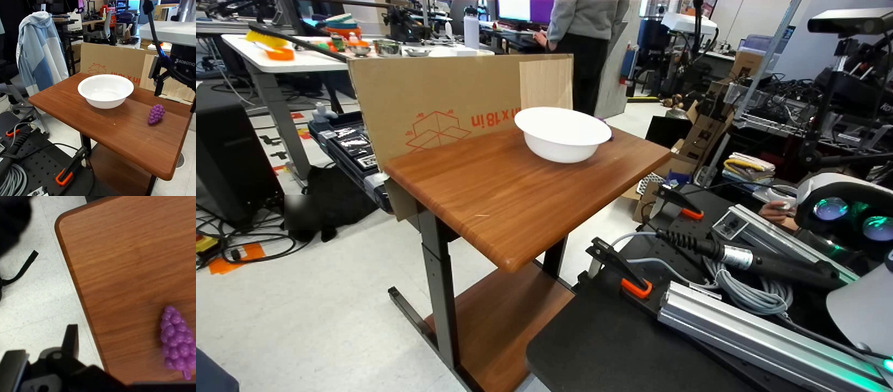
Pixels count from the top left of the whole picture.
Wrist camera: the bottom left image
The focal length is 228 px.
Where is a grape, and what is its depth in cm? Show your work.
Pixel: (179, 339)
Edges: (162, 345), (195, 339)
Size in the image = √((195 - 162)² + (345 - 339)²) = 34 px
Real size ≈ 3.7 cm
Depth = focal length × real size / size in the image = 228 × 3.7 / 34 = 24.8 cm
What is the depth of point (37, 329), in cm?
104.7
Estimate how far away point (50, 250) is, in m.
0.962
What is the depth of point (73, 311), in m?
1.026
